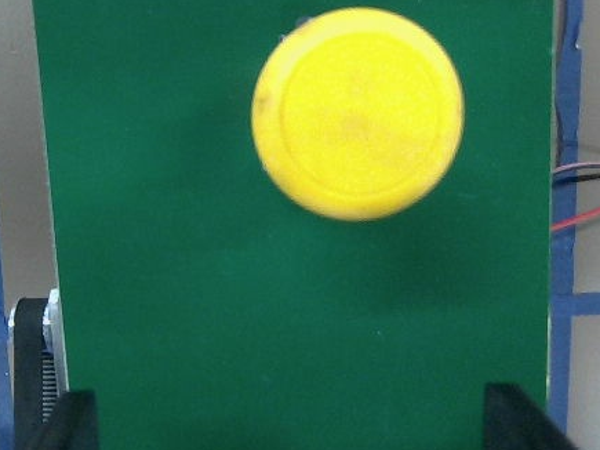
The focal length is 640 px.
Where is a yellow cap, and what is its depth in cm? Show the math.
Position in the image: (357, 111)
Edges: (251, 113), (464, 113)
Size in pixels = 464 - 251 = 213 px
Real size: about 5.2 cm
Distance from the camera = focal length * real size / size in pixels = 640 * 5.2 / 213 = 15.6 cm
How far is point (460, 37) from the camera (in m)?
0.185
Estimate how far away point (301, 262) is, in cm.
19.4
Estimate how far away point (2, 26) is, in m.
0.254
